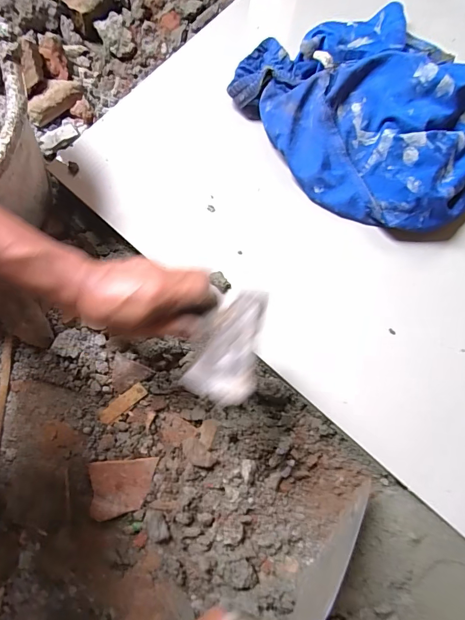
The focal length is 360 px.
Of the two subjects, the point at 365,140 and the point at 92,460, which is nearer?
the point at 92,460

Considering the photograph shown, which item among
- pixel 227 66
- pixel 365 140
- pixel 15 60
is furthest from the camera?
pixel 227 66

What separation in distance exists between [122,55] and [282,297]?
0.485 meters

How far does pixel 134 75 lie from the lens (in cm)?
60.3

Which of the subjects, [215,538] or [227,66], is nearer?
[215,538]

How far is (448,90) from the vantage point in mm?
471

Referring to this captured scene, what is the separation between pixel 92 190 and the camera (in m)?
0.485

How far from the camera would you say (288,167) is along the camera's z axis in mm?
496

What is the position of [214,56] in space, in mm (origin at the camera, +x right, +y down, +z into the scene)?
(-31, -368, 550)

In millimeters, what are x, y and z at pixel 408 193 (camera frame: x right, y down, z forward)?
(202, -134, 458)

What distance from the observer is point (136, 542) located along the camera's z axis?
40.4 cm

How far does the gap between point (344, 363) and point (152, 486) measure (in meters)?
0.275

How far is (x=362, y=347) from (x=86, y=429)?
1.172 ft

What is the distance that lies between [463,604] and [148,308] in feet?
1.490

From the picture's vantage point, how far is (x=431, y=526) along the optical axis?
1.337ft

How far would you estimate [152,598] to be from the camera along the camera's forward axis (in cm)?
38.2

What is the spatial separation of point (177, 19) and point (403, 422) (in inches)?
27.88

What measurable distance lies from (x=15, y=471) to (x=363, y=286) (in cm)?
49.6

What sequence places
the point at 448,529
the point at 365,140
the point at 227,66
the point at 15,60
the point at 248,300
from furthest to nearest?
the point at 227,66 → the point at 365,140 → the point at 448,529 → the point at 15,60 → the point at 248,300

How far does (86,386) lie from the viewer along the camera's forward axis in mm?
447

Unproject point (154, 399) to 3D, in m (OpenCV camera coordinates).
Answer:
(-0.101, 0.115, 0.445)

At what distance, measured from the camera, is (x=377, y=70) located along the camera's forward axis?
1.576 ft

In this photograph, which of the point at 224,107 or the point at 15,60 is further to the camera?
the point at 224,107
